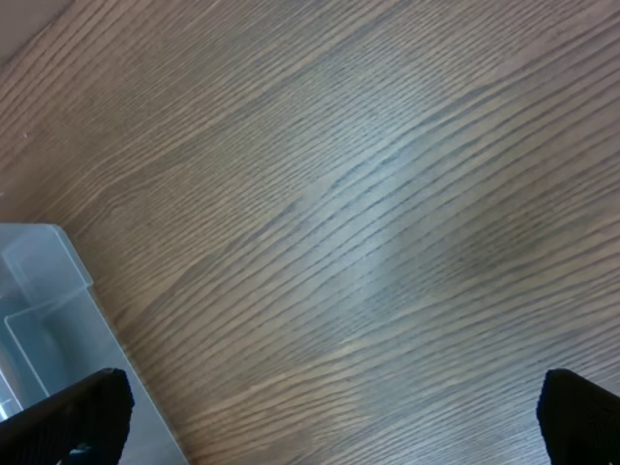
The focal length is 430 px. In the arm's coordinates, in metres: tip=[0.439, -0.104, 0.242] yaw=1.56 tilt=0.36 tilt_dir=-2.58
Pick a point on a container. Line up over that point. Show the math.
Container: at (1, 278)
Spot straight below the gripper: (394, 244)
Error right in the picture ≈ -0.318 m
Error up in the picture ≈ -0.034 m
Picture right, in the arm's axes = (cos(yaw), sin(yaw)) = (cos(1.56), sin(1.56)) = (0.011, 1.000)
Picture up, in the arm's axes = (-sin(yaw), cos(yaw)) = (-1.000, 0.011)
Move = error right * picture right + error up * picture up = -0.318 * (0.011, 1.000) + (-0.034) * (-1.000, 0.011) = (0.031, -0.318) m
New position = tip + move = (0.439, -0.104) + (0.031, -0.318) = (0.470, -0.422) m
Distance to move = sqrt(0.031^2 + (-0.318)^2) = 0.320 m
Lined up to begin with (within 0.02 m)? 0.320 >= 0.02, so no
